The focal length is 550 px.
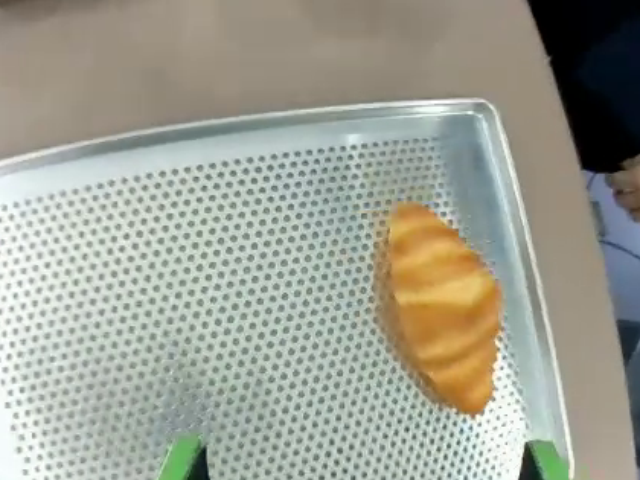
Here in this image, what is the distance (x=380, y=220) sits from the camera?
0.374 metres

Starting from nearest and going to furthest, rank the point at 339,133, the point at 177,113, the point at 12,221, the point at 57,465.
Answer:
1. the point at 57,465
2. the point at 12,221
3. the point at 177,113
4. the point at 339,133

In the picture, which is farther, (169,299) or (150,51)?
(150,51)

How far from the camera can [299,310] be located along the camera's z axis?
348 mm

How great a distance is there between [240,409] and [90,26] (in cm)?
27.9

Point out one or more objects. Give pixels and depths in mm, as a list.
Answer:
- perforated metal tray [104,317]: 315 mm

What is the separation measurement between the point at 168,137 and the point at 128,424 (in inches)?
7.06

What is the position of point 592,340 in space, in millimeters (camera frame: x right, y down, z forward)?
(222, 79, 408)

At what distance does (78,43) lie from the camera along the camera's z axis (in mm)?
343

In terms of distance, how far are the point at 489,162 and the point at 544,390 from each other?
0.594 ft

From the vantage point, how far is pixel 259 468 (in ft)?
1.054

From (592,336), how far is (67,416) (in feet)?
1.290

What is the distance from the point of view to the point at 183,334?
1.067ft

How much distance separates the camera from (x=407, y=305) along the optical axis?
1.103ft

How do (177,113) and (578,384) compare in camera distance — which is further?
(578,384)

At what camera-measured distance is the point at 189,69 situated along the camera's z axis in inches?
14.19

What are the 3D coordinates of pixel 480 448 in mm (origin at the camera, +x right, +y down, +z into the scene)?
(114, 148, 363)

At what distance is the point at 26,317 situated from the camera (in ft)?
0.991
